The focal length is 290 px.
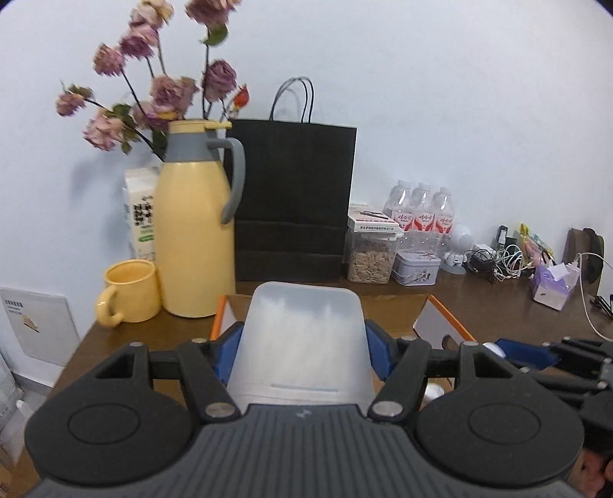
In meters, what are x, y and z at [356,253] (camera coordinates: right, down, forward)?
(0.108, -0.006, 0.599)

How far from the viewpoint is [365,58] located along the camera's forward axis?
551 mm

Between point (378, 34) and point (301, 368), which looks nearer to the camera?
point (301, 368)

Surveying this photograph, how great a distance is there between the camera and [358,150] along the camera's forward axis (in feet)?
2.097

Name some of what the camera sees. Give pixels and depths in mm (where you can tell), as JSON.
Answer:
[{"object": "seed jar", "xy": [372, 253], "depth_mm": 599}, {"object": "open cardboard box", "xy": [441, 318], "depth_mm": 400}, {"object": "translucent white plastic bottle", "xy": [303, 341], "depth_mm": 123}, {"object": "tissue box", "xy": [552, 285]}, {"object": "yellow thermos", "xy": [194, 230], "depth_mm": 401}, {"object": "yellow mug", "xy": [130, 291], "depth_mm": 390}]

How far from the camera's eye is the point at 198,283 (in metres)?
0.430

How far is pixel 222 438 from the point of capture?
4.8 centimetres

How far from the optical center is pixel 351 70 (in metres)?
0.562

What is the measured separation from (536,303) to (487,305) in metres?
0.197

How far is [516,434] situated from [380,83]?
71.6 centimetres

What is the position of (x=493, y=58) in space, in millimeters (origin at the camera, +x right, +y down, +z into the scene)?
(563, -589, 556)

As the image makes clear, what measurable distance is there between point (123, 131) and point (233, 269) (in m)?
0.330

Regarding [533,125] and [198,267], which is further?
[533,125]

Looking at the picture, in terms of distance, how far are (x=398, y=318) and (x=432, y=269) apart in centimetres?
24.3

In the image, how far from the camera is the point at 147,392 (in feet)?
0.195

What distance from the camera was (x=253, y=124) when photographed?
502 mm

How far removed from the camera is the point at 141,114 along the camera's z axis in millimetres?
438

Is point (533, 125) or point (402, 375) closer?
point (402, 375)
